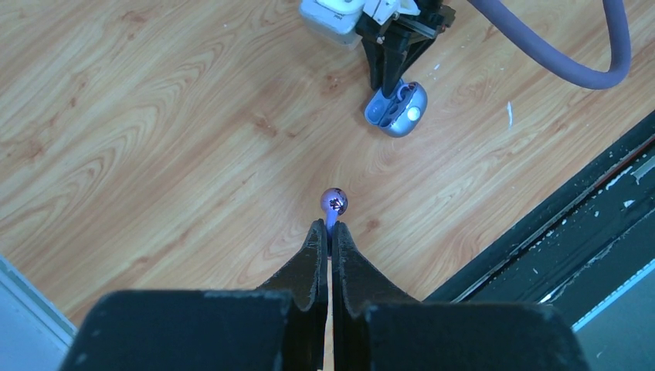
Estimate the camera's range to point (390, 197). About 398 mm from the camera.
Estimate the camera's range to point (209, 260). About 391 mm from the camera.
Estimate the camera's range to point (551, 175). About 408 mm from the camera.
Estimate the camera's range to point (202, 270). About 392 mm from the camera.
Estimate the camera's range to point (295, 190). About 390 mm from the camera.
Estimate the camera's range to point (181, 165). About 378 mm from the camera.
